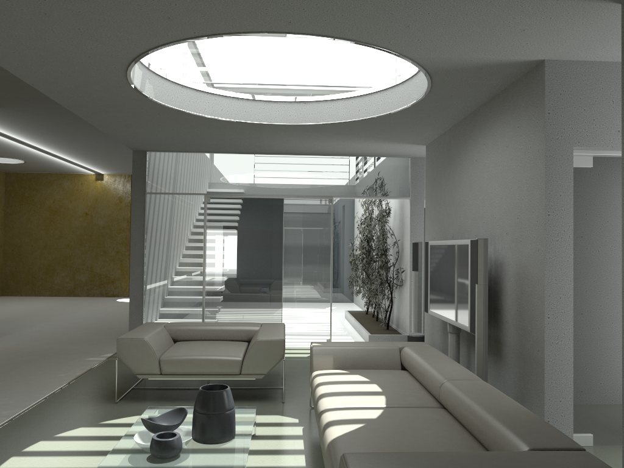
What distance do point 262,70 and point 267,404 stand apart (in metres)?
2.97

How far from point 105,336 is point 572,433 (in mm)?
6656

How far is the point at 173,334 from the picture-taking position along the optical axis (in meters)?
5.47

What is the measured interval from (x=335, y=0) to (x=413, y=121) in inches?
113

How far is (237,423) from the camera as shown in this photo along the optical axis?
361 cm

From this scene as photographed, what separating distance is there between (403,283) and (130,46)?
549cm

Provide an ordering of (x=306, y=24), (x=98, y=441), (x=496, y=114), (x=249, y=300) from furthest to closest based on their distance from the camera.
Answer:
(x=249, y=300), (x=496, y=114), (x=98, y=441), (x=306, y=24)

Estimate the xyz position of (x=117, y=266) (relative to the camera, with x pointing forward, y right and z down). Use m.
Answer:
(14.47, -5.20, 0.87)

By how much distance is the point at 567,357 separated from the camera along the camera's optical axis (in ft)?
12.1

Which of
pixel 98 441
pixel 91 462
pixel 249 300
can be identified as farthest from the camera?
pixel 249 300

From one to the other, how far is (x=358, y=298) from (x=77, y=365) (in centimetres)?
767

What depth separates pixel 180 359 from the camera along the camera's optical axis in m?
4.75

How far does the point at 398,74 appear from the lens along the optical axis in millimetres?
4917

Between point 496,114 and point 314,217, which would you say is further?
point 314,217

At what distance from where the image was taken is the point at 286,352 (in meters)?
7.12

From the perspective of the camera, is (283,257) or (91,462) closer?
(91,462)

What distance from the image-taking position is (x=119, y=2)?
2.94m

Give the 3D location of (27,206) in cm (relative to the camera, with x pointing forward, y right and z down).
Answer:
(1438, -757, -72)

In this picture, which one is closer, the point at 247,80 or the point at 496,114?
the point at 496,114

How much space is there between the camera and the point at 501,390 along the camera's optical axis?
438 cm

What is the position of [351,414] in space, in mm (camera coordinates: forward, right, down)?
(3106, 229, 1038)

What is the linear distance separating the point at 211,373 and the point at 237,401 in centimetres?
36

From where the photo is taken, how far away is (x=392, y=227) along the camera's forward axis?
29.4 feet
